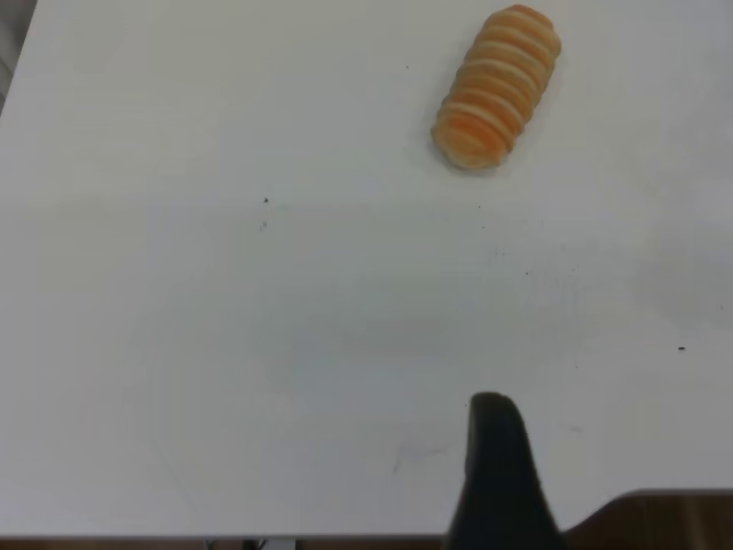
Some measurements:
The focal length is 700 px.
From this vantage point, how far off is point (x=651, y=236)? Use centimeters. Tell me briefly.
Point (x=651, y=236) is at a depth of 49.1 centimeters.
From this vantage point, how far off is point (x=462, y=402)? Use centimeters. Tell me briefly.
Point (x=462, y=402) is at a depth of 12.0 centimeters.
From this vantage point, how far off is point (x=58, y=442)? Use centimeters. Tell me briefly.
Point (x=58, y=442) is at a depth of 43.4 centimeters.
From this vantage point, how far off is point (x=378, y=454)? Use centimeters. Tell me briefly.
Point (x=378, y=454) is at a depth of 42.7 centimeters.
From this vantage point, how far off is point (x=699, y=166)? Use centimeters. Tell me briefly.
Point (x=699, y=166) is at a depth of 51.4 centimeters.
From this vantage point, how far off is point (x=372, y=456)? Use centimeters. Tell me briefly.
Point (x=372, y=456) is at a depth of 42.6 centimeters.
